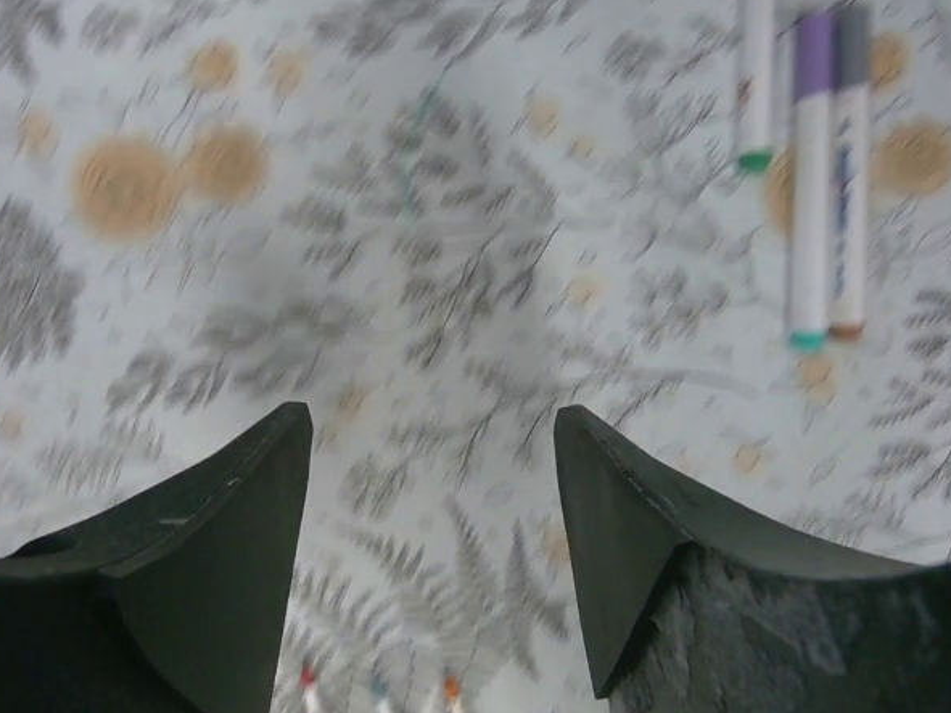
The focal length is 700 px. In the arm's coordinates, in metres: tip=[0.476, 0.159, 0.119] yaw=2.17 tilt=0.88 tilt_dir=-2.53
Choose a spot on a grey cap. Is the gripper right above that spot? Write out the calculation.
Grey cap: at (853, 15)
Where the gripper would land: (441, 387)
Gap right in the picture ≈ 0.151 m
Gap up in the picture ≈ 0.136 m
Picture right, in the arm's axes = (cos(yaw), sin(yaw)) = (cos(2.17), sin(2.17)) = (-0.564, 0.826)
Picture up, in the arm's axes = (-sin(yaw), cos(yaw)) = (-0.826, -0.564)
Move = gap right × picture right + gap up × picture up = 0.151 × (-0.564, 0.826) + 0.136 × (-0.826, -0.564) = (-0.198, 0.048) m
Goal = tip + move = (0.476, 0.159) + (-0.198, 0.048) = (0.278, 0.207) m
Distance to move = √((-0.198)² + 0.048²) = 0.204 m
Lined up (within 0.02 m)? 0.204 ≥ 0.02, so no
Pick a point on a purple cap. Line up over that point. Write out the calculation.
Purple cap: at (815, 58)
Where the gripper would land: (441, 387)
Gap right in the picture ≈ 0.136 m
Gap up in the picture ≈ 0.120 m
Picture right, in the arm's axes = (cos(yaw), sin(yaw)) = (cos(2.17), sin(2.17)) = (-0.564, 0.826)
Picture up, in the arm's axes = (-sin(yaw), cos(yaw)) = (-0.826, -0.564)
Move = gap right × picture right + gap up × picture up = 0.136 × (-0.564, 0.826) + 0.120 × (-0.826, -0.564) = (-0.176, 0.045) m
Goal = tip + move = (0.476, 0.159) + (-0.176, 0.045) = (0.300, 0.204) m
Distance to move = √((-0.176)² + 0.045²) = 0.182 m
Lined up already (within 0.02 m)? 0.182 ≥ 0.02, so no
